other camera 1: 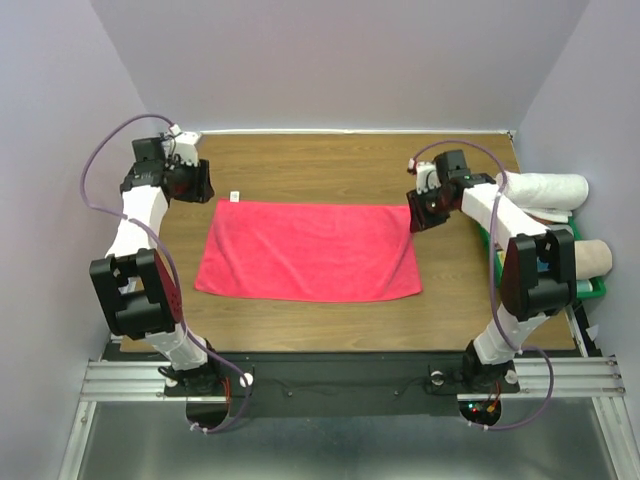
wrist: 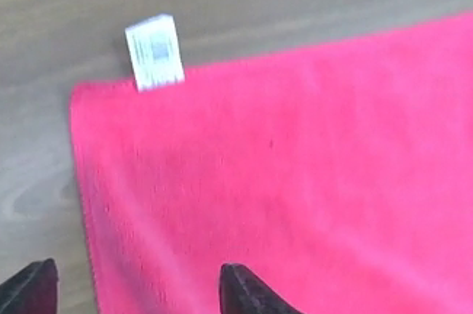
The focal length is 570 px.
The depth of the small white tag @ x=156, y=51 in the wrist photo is 29.3 cm.
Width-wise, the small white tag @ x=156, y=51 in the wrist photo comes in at 2.5 cm.
